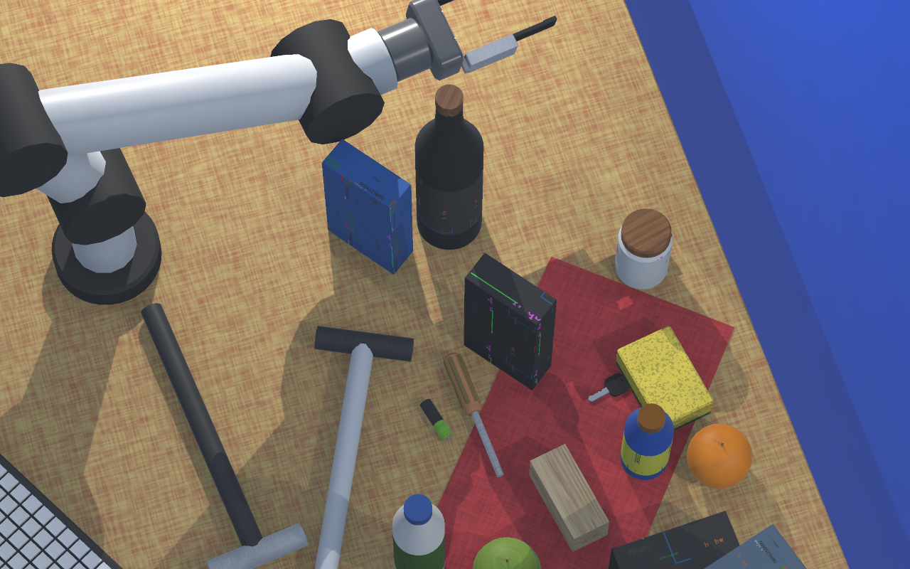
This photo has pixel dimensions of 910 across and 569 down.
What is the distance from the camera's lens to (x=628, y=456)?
301.2 cm

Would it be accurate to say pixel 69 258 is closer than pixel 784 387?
Yes

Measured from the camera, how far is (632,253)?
3.073 metres

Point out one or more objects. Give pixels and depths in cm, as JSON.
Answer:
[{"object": "block", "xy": [569, 498], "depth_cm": 299.7}, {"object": "sponge", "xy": [665, 377], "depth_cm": 306.7}]

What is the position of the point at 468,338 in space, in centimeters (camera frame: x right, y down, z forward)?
(1.6, 6.1, 309.2)

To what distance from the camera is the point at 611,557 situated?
9.700 ft

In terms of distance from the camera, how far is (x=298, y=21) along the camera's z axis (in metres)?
3.298

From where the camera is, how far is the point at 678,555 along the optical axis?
9.622 ft

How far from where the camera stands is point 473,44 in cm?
328.5

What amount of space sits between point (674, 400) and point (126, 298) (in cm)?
63.6

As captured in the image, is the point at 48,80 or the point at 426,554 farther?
the point at 48,80

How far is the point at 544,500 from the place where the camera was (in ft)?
9.956

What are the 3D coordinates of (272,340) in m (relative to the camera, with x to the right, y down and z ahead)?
(-0.208, 0.064, 3.124)

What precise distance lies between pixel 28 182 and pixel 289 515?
0.492 meters

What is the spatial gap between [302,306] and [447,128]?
32.1 centimetres

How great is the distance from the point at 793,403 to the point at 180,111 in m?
1.238

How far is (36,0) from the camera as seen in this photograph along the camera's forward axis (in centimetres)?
330.9

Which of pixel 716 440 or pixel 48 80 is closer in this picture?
pixel 716 440
